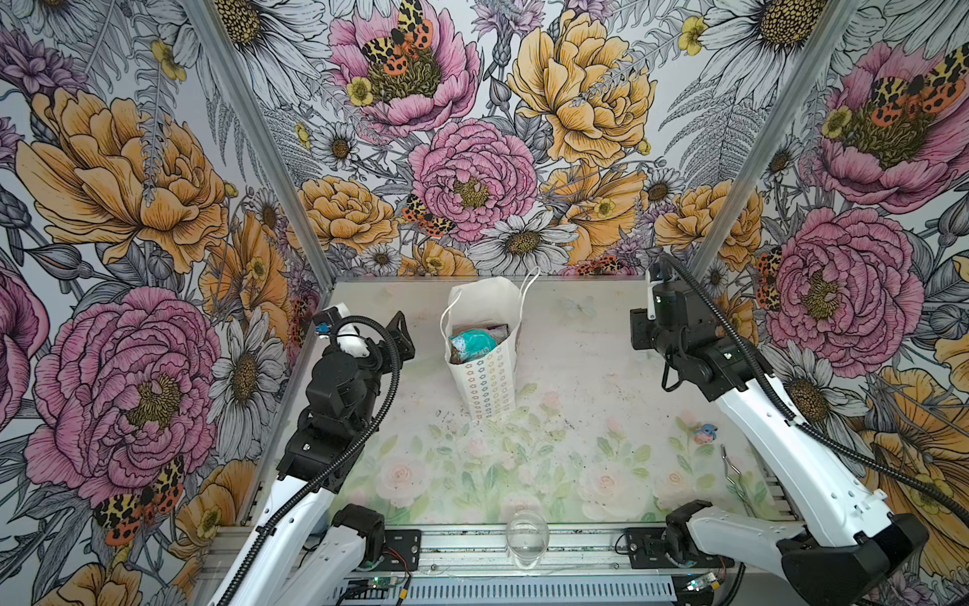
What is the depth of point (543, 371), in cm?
102.5
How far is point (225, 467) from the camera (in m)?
0.804
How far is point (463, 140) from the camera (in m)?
0.934
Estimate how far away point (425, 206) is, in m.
1.071
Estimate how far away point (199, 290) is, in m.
0.733
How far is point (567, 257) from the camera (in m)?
1.222
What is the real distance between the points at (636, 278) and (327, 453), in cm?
109.6
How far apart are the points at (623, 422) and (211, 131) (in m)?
1.094
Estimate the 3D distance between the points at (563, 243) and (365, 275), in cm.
65.4
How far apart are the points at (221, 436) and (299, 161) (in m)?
0.664
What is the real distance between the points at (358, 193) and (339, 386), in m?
0.722
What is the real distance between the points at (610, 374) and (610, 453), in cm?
21.2
